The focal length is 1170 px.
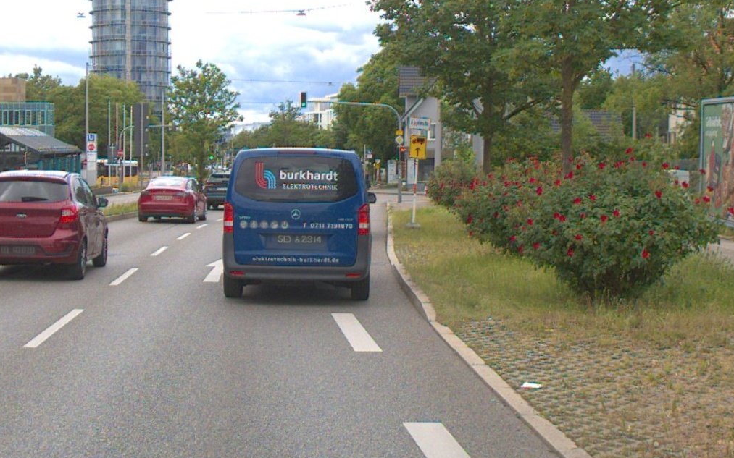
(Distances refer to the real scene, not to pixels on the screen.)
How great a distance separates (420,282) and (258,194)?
10.3 ft

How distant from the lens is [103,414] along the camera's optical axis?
7546 millimetres

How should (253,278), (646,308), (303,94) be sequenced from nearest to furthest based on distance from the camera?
(646,308) < (253,278) < (303,94)

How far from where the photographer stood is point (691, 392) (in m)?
8.47

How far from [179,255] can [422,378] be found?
14.0 metres

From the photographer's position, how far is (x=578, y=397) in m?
8.35

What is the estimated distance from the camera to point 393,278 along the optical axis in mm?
18434

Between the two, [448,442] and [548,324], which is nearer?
[448,442]

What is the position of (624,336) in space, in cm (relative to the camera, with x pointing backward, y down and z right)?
(-1104, 94, 235)

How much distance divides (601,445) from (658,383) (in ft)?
6.83

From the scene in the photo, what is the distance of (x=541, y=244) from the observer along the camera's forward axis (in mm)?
13240

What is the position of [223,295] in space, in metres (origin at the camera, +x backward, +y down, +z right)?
(-15.40, 0.84, -1.89)

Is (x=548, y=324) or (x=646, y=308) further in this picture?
(x=646, y=308)

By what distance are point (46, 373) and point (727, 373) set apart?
5.25m

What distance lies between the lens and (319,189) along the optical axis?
13.9 meters

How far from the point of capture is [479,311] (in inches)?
527

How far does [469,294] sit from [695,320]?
12.1 ft

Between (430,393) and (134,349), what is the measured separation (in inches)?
120

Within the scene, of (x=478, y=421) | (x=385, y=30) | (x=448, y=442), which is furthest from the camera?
(x=385, y=30)

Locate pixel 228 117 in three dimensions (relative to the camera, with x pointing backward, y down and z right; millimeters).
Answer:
(-64499, -5896, -7677)

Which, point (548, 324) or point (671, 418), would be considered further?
point (548, 324)

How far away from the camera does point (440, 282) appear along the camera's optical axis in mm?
16214

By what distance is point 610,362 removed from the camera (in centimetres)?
976
